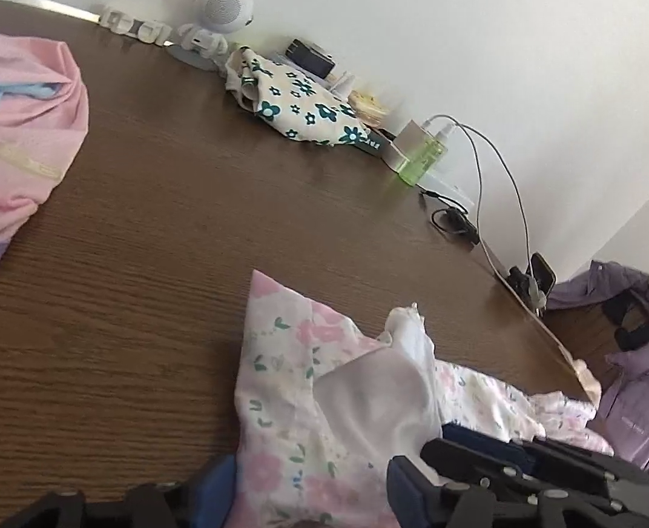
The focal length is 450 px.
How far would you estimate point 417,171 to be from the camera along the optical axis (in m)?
0.729

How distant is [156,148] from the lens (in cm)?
32.1

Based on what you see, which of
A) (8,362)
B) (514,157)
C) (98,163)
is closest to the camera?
(8,362)

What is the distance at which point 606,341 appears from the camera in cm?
90.4

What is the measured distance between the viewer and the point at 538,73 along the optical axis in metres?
0.804

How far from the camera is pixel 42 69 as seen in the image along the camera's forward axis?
10.16 inches

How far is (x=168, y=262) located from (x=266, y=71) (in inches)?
14.53

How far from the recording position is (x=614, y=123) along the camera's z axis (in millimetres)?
940

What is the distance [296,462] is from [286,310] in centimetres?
7.3

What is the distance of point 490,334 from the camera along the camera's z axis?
45.3 centimetres

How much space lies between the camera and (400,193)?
0.652 meters

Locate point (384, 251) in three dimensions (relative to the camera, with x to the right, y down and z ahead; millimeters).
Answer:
(57, -12, 430)

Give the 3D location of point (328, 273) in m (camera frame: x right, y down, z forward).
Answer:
(0.003, 0.007, 0.327)

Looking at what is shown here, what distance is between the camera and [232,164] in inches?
14.74

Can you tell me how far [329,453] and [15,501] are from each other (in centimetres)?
11.5

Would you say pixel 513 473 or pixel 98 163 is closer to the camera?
pixel 513 473

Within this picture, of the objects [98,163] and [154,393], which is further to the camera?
[98,163]

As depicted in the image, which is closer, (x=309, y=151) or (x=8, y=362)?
(x=8, y=362)

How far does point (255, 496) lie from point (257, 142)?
1.246 feet

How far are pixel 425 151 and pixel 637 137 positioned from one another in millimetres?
768

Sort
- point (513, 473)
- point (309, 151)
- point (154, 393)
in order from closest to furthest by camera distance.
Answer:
1. point (154, 393)
2. point (513, 473)
3. point (309, 151)

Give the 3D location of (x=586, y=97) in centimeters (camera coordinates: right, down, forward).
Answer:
(59.4, -41.8, 86.8)

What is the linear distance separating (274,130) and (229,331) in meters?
0.361
